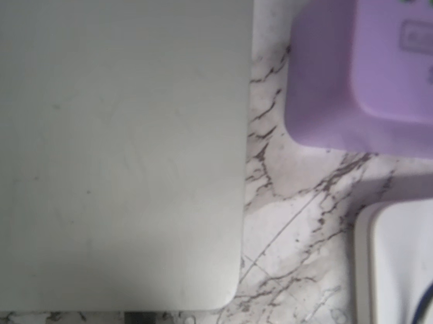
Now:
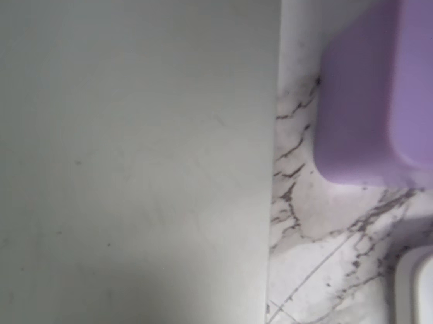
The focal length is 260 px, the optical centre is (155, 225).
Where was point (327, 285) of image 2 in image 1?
[296, 240]
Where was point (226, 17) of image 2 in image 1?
out of view
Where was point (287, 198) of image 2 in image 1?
[260, 158]
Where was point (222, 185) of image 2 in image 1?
[201, 136]
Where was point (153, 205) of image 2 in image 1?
[134, 154]
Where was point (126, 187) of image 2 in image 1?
[107, 135]
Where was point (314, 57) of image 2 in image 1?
[284, 25]
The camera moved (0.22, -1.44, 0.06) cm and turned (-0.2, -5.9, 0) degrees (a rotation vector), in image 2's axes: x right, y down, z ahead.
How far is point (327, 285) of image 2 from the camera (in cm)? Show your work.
In image 1: (296, 240)
Lens distortion: small, but non-square pixels can throw off triangulation
Estimated depth: about 8.9 cm
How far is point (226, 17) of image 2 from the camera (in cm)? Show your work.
In image 1: out of view, so can't triangulate
Estimated depth: about 7.2 cm
